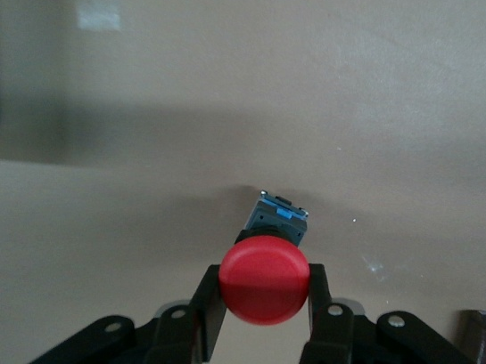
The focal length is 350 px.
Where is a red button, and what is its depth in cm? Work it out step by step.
Pixel: (264, 270)
Endpoints: (219, 280), (308, 280)
Size in the image = 308 - 219 = 89 px
Physical size ~ 3.6 cm
Depth = focal length * physical size / size in the image = 350 * 3.6 / 89 = 14.2 cm
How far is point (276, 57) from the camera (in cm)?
21.6
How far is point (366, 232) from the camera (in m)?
0.24
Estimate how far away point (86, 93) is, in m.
0.21
